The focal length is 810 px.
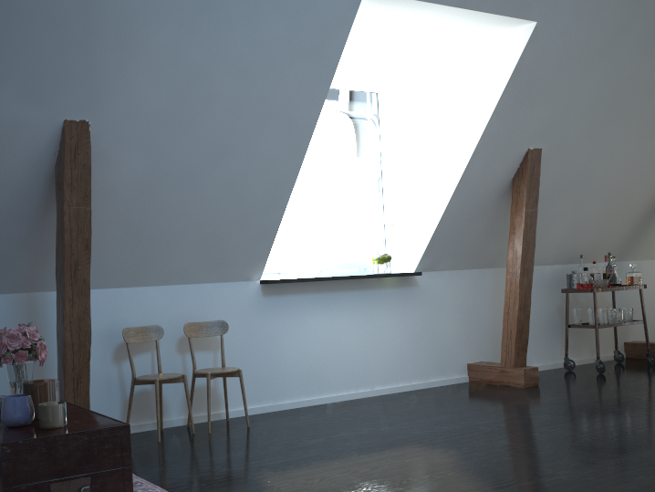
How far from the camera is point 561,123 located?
249 inches

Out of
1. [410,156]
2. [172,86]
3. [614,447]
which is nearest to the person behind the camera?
[614,447]

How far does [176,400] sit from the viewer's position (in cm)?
540

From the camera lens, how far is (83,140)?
437 cm

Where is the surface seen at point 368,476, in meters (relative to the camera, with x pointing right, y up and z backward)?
(0.19, -1.09, -3.80)

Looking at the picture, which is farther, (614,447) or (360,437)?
(360,437)

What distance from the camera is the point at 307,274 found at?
6.28 meters

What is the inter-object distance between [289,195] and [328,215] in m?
17.2

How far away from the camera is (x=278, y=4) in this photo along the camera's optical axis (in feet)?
14.8

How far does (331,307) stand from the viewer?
6.15 meters

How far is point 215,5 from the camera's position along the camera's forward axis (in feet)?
14.2

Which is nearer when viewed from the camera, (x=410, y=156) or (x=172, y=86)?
(x=172, y=86)

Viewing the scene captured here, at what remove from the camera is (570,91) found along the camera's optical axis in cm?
614

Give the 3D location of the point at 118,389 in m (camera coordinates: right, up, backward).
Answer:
(-1.36, -0.93, -5.18)

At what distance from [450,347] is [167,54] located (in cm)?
361

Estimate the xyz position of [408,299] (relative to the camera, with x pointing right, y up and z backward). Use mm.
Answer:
(653, -438, -6578)

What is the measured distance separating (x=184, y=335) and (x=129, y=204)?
3.54 ft

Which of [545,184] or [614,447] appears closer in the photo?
[614,447]

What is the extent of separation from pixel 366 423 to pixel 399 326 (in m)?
1.47

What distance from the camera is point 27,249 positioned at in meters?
4.70

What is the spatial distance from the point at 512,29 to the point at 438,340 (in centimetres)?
253

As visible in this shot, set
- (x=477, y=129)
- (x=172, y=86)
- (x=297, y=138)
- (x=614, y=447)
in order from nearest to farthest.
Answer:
(x=614, y=447) → (x=172, y=86) → (x=297, y=138) → (x=477, y=129)

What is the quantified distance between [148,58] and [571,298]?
4905mm
